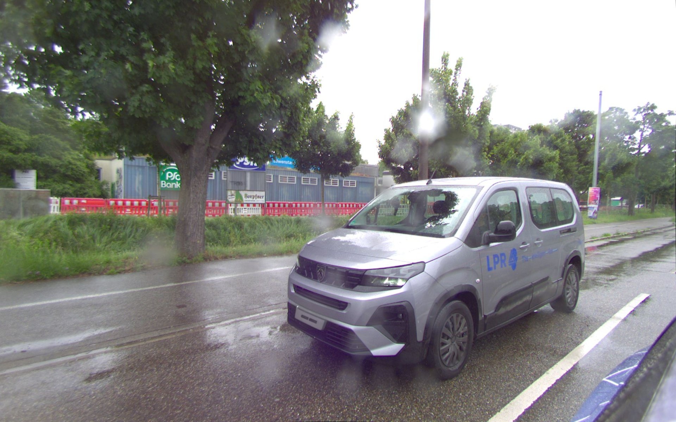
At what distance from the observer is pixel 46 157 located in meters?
25.7

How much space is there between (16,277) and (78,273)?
839 mm

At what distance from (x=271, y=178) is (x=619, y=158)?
111 ft

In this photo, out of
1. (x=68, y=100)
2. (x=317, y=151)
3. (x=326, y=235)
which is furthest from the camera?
(x=317, y=151)

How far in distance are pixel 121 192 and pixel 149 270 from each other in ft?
78.7

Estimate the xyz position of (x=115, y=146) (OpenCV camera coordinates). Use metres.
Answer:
(-5.22, -1.40, 8.36)

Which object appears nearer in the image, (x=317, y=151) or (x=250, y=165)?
(x=250, y=165)

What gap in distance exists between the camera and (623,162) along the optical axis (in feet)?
108

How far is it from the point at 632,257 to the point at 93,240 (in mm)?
16769

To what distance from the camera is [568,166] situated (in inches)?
1545

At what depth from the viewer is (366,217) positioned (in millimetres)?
4562

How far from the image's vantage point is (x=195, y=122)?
7040 mm

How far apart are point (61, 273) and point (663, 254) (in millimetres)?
15783

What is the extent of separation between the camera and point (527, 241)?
3.93 metres

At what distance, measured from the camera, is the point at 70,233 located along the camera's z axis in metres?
11.4

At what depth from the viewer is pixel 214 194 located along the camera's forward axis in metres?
32.0

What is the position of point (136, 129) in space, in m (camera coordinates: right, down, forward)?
(-3.86, -1.46, 6.83)

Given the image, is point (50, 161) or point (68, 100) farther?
point (50, 161)

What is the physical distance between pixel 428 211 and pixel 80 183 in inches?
1206

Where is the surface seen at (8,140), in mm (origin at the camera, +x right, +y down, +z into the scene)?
(-22878, -4513, 24589)

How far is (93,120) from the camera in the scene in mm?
8193

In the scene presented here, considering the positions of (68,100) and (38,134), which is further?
(38,134)

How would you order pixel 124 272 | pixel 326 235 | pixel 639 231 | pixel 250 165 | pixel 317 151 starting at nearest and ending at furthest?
pixel 326 235 < pixel 124 272 < pixel 250 165 < pixel 317 151 < pixel 639 231
